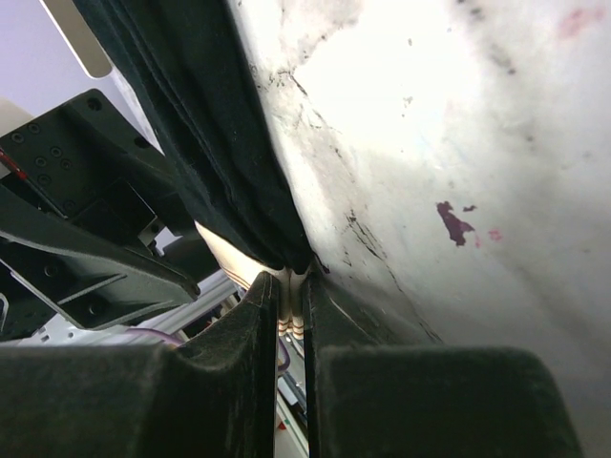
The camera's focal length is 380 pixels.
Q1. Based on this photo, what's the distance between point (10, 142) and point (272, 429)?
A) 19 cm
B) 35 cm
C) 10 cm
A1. A

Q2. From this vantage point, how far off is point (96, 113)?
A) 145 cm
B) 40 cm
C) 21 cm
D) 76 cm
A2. C

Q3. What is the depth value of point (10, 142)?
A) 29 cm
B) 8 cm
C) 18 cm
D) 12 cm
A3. C

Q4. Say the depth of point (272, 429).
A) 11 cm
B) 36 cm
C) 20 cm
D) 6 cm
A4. A

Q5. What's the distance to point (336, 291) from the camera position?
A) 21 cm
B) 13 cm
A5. B

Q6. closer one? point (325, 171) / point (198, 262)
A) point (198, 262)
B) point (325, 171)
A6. B

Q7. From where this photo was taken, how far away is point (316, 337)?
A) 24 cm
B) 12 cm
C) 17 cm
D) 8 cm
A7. D

